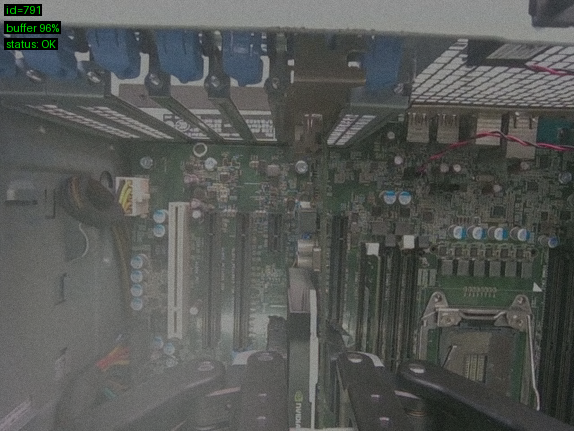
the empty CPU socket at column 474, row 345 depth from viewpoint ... 23cm
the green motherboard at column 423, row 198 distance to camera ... 23cm
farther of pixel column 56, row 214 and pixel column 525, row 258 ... pixel column 525, row 258
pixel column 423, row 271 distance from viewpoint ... 23cm
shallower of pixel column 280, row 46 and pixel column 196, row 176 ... pixel column 280, row 46
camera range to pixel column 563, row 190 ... 23cm
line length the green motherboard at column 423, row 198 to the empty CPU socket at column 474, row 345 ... 10cm
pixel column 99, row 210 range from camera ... 18cm
